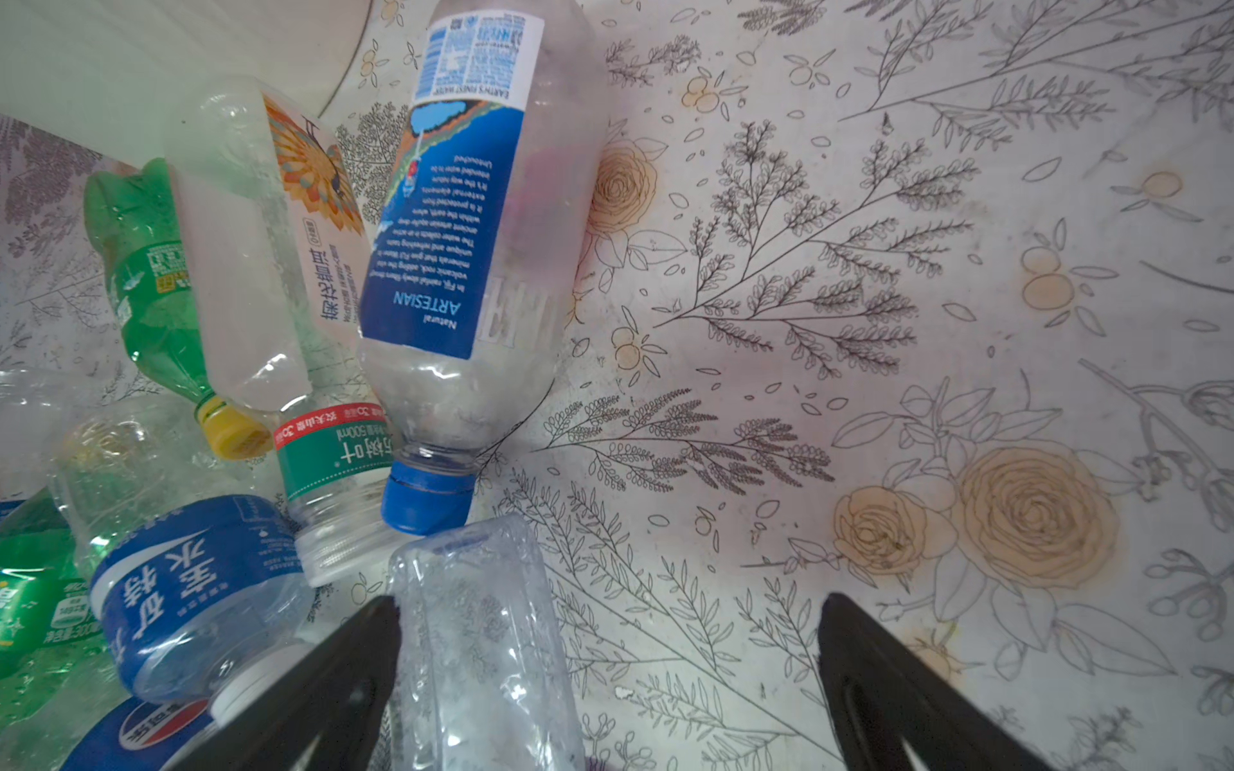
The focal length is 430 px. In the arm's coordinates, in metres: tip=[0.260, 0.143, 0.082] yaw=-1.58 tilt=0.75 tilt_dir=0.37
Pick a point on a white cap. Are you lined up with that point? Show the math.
White cap: at (241, 686)
Going straight down, the gripper lands at: (668, 563)
Gap right in the image ≈ -0.151 m
Gap up in the image ≈ -0.040 m
Image right, in the arm's axes = (cos(yaw), sin(yaw)) = (cos(-1.58), sin(-1.58)) = (-0.009, -1.000)
Image up, in the arm's axes = (-sin(yaw), cos(yaw)) = (1.000, -0.009)
Move = gap right * image right + gap up * image up = -0.151 * (-0.009, -1.000) + (-0.040) * (1.000, -0.009) = (-0.039, 0.151) m
Goal = tip + move = (0.260, 0.143) + (-0.039, 0.151) = (0.221, 0.294) m
Length of the move = sqrt((-0.039)^2 + 0.151^2) = 0.156 m
Lined up (within 0.02 m)? 0.156 >= 0.02, so no
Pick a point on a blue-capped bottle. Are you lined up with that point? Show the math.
Blue-capped bottle: at (469, 282)
Going straight down, the gripper lands at: (668, 563)
Gap right in the image ≈ -0.046 m
Gap up in the image ≈ 0.084 m
Image right, in the arm's axes = (cos(yaw), sin(yaw)) = (cos(-1.58), sin(-1.58)) = (-0.009, -1.000)
Image up, in the arm's axes = (-sin(yaw), cos(yaw)) = (1.000, -0.009)
Move = gap right * image right + gap up * image up = -0.046 * (-0.009, -1.000) + 0.084 * (1.000, -0.009) = (0.084, 0.045) m
Goal = tip + move = (0.260, 0.143) + (0.084, 0.045) = (0.344, 0.188) m
Length of the move = sqrt(0.084^2 + 0.045^2) = 0.095 m
Lined up (within 0.02 m)? 0.095 >= 0.02, so no
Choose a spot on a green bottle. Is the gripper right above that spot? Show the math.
Green bottle: at (130, 207)
Going straight down, the gripper lands at: (668, 563)
Gap right in the image ≈ -0.252 m
Gap up in the image ≈ 0.153 m
Image right, in the arm's axes = (cos(yaw), sin(yaw)) = (cos(-1.58), sin(-1.58)) = (-0.009, -1.000)
Image up, in the arm's axes = (-sin(yaw), cos(yaw)) = (1.000, -0.009)
Move = gap right * image right + gap up * image up = -0.252 * (-0.009, -1.000) + 0.153 * (1.000, -0.009) = (0.155, 0.251) m
Goal = tip + move = (0.260, 0.143) + (0.155, 0.251) = (0.415, 0.394) m
Length of the move = sqrt(0.155^2 + 0.251^2) = 0.295 m
Lined up (within 0.02 m)? 0.295 >= 0.02, so no
